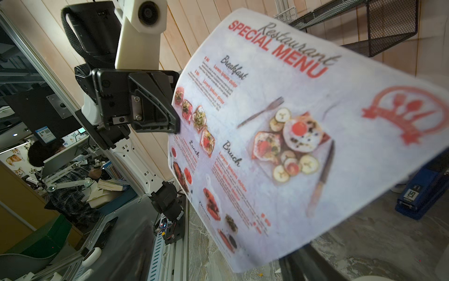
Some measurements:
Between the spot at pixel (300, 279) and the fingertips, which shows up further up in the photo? The fingertips
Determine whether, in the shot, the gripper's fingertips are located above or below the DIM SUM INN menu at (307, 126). Below
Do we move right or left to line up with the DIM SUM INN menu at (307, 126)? Right
